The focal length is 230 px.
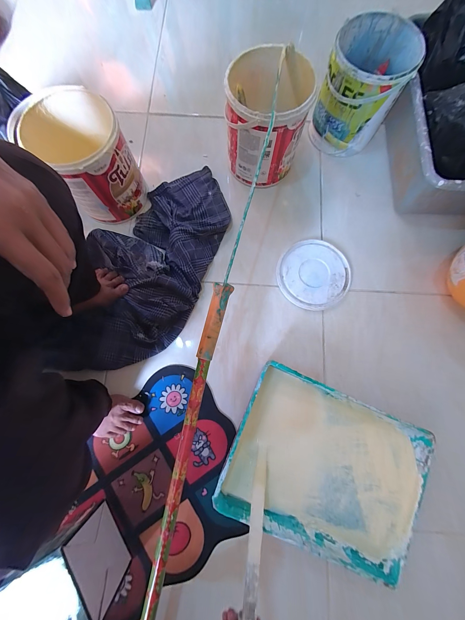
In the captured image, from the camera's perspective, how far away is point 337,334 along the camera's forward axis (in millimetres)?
534

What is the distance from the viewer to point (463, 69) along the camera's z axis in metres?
0.49

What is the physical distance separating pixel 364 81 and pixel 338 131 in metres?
0.11

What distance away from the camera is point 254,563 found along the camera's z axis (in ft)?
1.02

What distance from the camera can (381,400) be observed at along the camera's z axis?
0.50 meters

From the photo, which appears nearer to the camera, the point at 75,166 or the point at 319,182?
the point at 75,166

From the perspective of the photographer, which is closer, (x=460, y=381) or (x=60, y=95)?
(x=60, y=95)

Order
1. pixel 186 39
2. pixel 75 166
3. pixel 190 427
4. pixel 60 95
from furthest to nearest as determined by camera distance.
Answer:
pixel 186 39 → pixel 60 95 → pixel 75 166 → pixel 190 427

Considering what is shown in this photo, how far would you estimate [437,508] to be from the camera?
1.533 ft

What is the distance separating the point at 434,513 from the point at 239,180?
87.4 cm

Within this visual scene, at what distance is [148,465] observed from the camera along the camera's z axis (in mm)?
476

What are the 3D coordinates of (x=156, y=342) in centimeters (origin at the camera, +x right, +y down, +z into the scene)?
(-17.0, 7.4, 50.7)

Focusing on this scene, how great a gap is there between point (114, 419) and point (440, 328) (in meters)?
0.78

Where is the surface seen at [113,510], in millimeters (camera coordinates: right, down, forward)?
(-245, 413, 463)

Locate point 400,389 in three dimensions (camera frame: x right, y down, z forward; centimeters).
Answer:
(37.5, 17.7, 50.9)

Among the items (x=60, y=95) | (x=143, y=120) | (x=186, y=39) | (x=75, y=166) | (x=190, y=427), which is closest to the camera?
(x=190, y=427)

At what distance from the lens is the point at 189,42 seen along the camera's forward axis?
35.50 inches

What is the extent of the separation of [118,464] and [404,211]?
903 millimetres

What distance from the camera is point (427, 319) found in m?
0.55

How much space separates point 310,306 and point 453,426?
40.1cm

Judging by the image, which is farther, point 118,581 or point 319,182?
point 319,182

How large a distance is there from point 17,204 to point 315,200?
625 mm

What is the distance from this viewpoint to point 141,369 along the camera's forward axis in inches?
20.31
